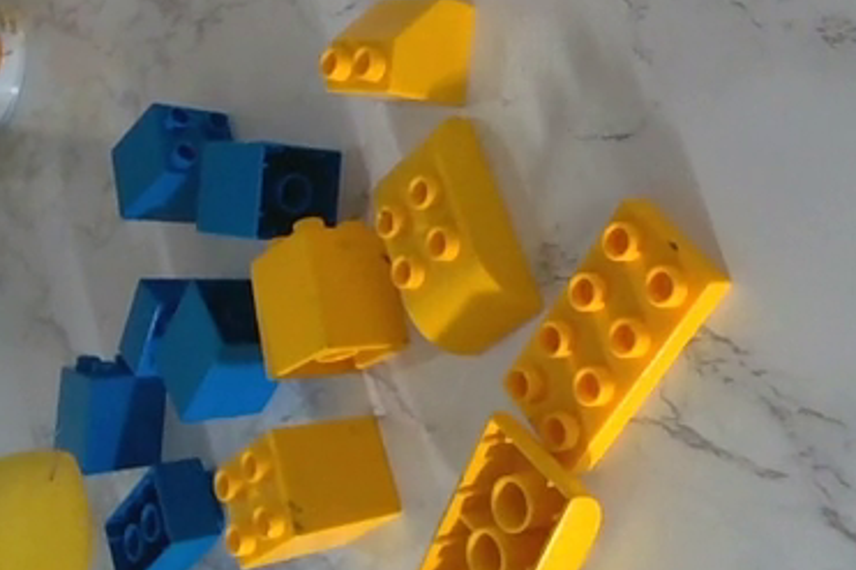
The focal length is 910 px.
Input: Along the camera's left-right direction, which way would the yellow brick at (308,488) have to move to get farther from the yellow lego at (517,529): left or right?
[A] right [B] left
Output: B
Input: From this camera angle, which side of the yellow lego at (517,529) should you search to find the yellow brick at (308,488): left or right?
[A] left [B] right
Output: A
